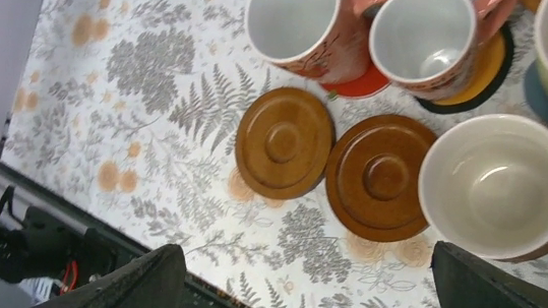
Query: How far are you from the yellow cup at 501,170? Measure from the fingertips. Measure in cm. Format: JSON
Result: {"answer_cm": 23.9}
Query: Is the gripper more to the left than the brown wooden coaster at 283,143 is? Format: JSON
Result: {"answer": false}
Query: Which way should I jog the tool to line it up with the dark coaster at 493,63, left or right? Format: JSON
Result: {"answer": "right"}
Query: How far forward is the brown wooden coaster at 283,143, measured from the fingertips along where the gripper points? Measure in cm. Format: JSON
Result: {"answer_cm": 23.2}
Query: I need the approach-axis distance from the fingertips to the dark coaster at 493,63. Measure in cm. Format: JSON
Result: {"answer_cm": 21.9}
